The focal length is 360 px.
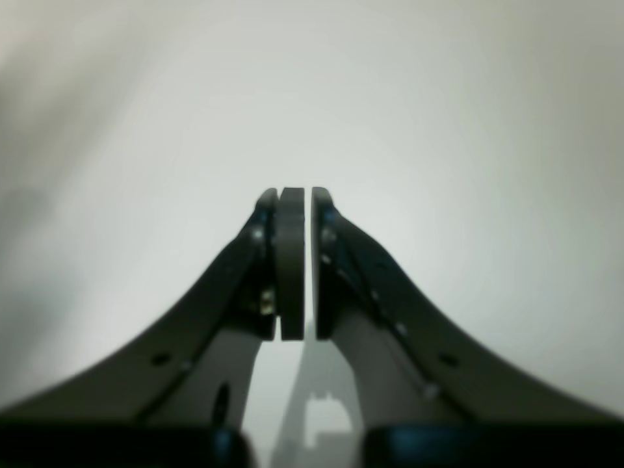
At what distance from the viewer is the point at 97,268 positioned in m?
0.251

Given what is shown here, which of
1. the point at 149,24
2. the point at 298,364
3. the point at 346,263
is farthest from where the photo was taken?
the point at 149,24

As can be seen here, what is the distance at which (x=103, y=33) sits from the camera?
31.2cm

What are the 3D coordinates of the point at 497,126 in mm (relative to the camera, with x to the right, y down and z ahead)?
(133, -77, 250)

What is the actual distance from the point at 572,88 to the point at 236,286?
295 mm

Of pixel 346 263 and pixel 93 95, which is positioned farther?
pixel 93 95

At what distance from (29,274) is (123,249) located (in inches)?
2.82

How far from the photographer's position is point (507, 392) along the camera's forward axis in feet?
0.162

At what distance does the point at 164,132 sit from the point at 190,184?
51mm

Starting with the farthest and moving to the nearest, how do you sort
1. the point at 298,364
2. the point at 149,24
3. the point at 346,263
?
the point at 149,24, the point at 298,364, the point at 346,263

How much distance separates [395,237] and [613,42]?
0.752 ft

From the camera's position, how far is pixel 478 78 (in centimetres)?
26.3

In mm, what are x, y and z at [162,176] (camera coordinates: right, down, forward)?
(-109, -42, 265)

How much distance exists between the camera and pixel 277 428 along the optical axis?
0.210 m

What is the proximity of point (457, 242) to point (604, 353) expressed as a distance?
10.4cm

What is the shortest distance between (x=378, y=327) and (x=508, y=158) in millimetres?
226

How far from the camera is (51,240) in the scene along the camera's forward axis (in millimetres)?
261

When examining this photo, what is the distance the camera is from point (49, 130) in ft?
0.943

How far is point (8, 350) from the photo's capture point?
245 mm

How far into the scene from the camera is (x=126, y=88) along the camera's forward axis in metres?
0.293

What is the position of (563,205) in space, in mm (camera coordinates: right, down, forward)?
(166, -19, 228)

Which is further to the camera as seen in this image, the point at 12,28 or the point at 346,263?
the point at 12,28
